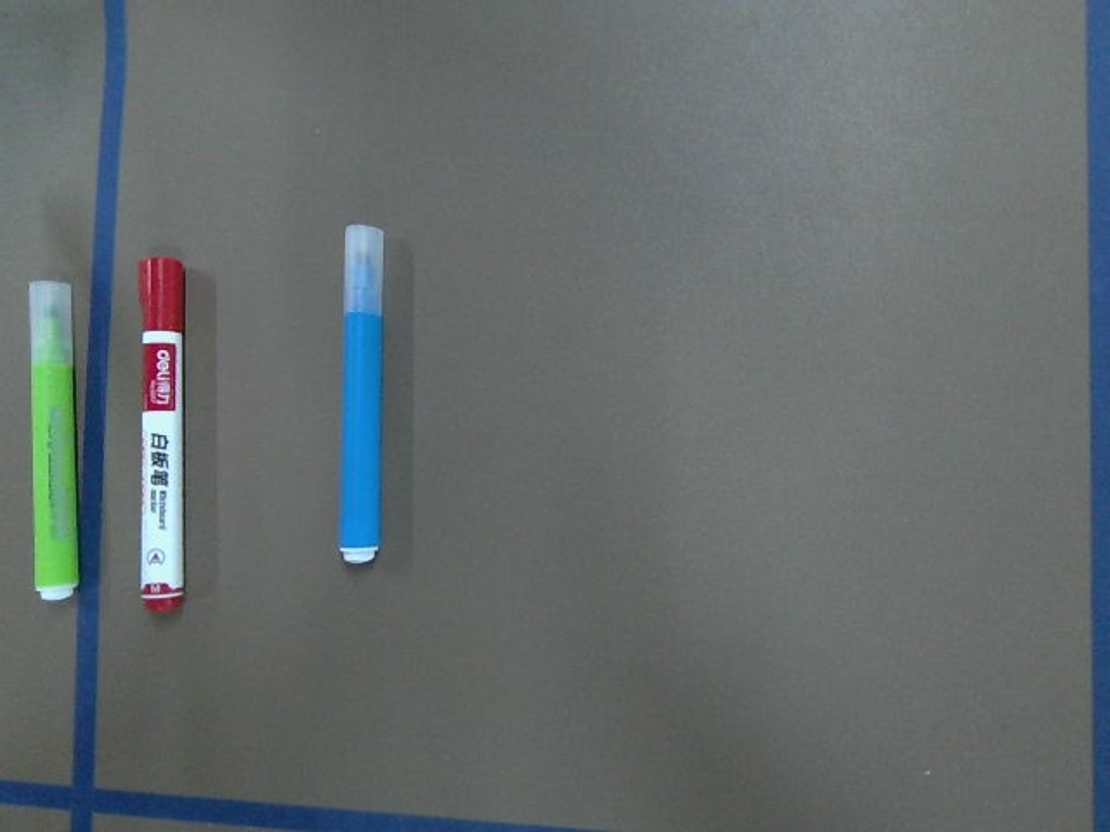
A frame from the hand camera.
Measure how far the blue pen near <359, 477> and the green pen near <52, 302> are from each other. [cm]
It comes to 15.6 centimetres.
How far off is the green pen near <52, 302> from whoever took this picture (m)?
Somewhere near 0.337 metres.
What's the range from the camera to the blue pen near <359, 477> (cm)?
About 31.3 centimetres from the camera.
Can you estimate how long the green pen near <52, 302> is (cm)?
around 13.4 centimetres
